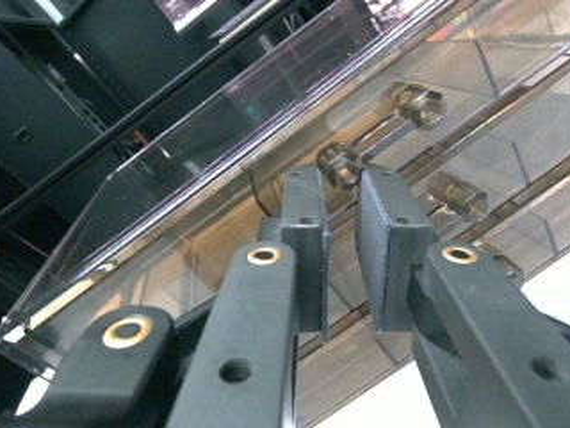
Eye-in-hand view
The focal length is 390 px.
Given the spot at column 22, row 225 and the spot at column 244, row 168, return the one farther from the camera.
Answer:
The spot at column 22, row 225, by depth.
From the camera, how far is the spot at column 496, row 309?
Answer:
Maybe 2.3 in.
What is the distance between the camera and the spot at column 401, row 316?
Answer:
I'd say 3.3 in.
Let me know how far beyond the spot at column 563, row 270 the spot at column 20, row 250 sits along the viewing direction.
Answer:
It's 39.2 in deeper.
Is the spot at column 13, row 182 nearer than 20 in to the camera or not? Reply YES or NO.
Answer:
NO
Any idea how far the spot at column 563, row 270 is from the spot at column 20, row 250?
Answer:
It's about 51.4 in.
